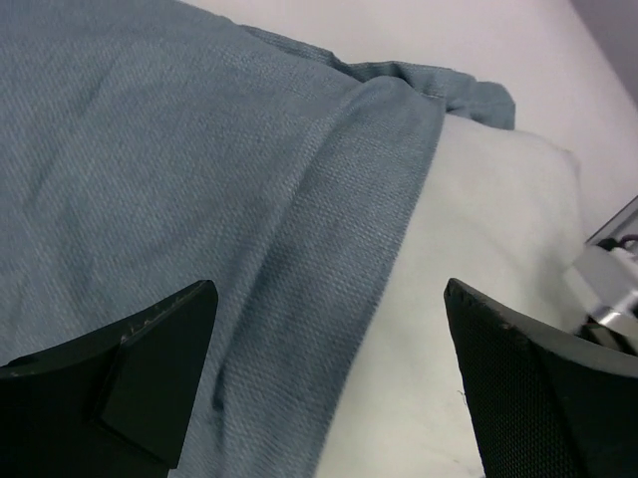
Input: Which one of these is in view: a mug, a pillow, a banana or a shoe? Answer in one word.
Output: Pillow
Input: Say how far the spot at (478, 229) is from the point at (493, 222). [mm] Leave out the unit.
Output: 13
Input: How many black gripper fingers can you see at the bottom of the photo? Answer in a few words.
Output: Two gripper fingers
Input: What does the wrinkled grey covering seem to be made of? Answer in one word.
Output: Fabric
